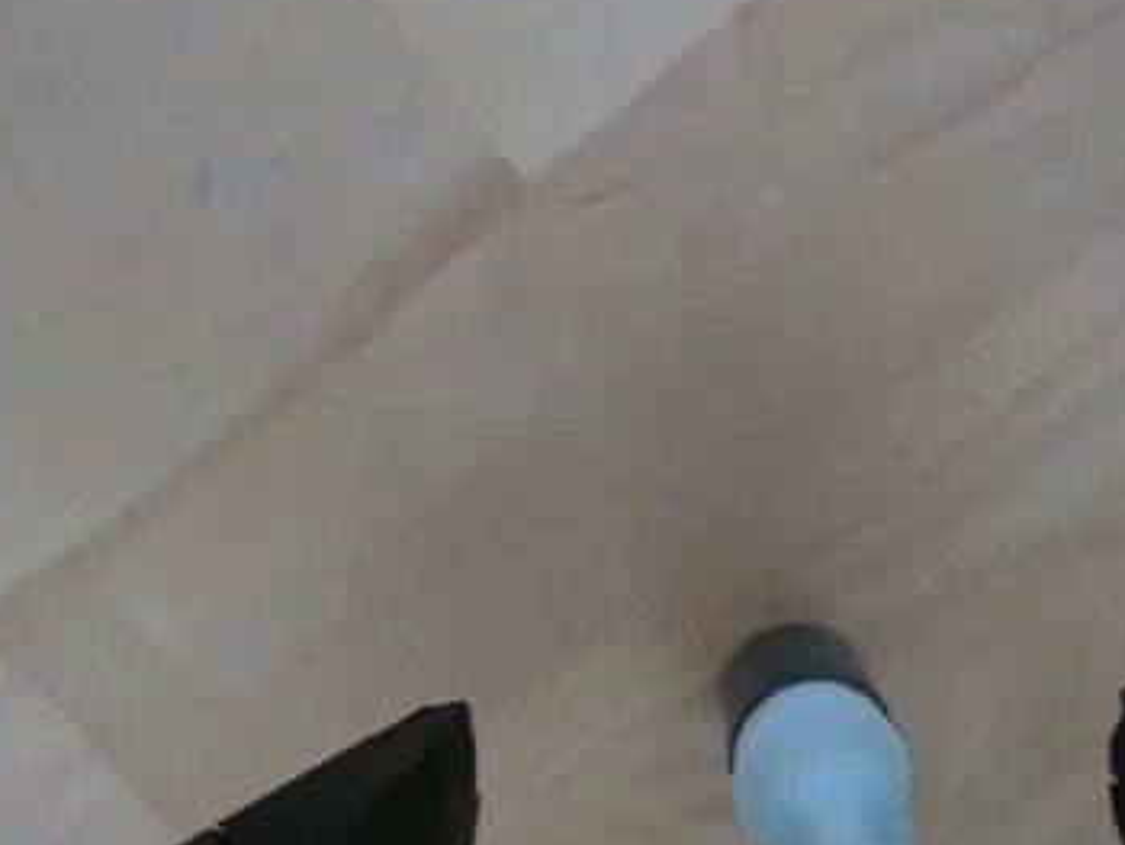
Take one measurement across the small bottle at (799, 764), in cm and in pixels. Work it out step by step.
Actual size ≈ 1.8 cm
Opposite edges: (735, 773), (904, 752)
Apparent size = √((904 - 735)² + (773 - 752)²) = 170 px
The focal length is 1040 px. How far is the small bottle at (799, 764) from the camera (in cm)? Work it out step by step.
Distance = focal length · actual size / apparent size = 1040 · 1.8 / 170 = 11.0 cm
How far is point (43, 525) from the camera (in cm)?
13.4
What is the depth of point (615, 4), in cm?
12.6
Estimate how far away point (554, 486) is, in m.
0.134
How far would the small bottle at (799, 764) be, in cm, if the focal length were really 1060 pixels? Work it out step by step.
Distance = focal length · actual size / apparent size = 1060 · 1.8 / 170 = 11.2 cm
